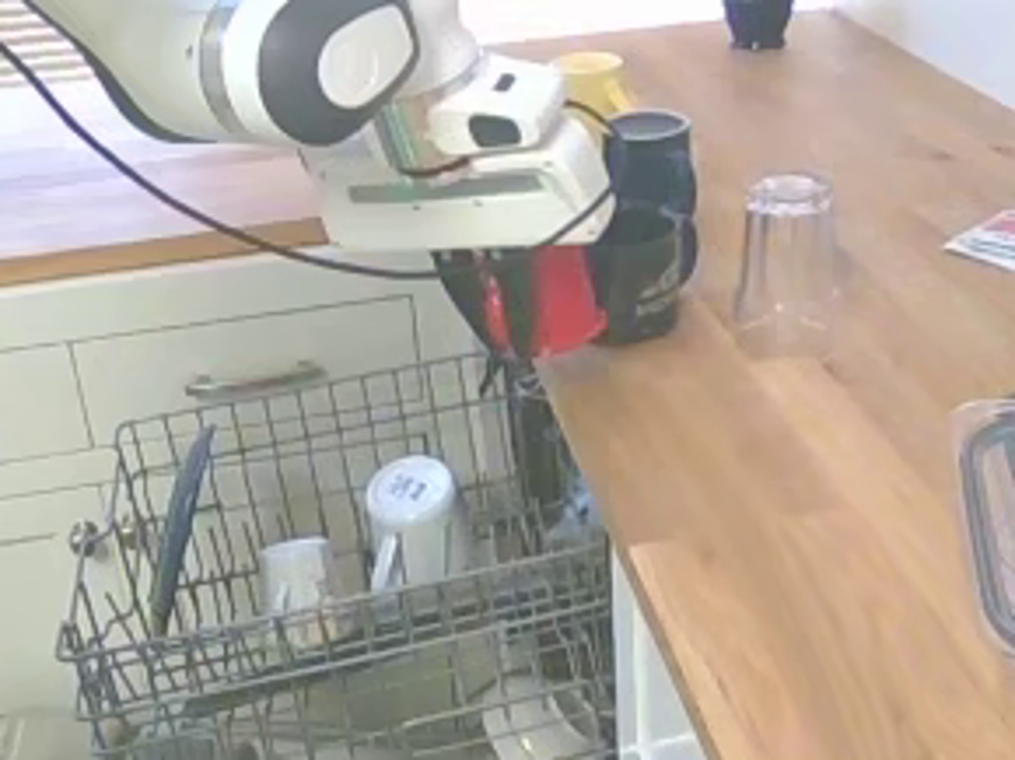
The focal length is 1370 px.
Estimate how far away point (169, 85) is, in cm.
76.9
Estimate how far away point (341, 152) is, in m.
0.894
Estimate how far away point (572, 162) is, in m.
0.831
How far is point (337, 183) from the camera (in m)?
0.906
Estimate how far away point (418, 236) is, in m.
0.909
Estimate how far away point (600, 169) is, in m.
0.860
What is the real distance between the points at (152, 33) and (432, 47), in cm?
15.9
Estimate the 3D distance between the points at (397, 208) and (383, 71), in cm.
16.1
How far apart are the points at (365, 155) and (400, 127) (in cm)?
6.6
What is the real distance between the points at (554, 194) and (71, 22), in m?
0.297
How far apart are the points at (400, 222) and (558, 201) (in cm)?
11.8
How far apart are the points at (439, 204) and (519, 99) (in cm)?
10.5
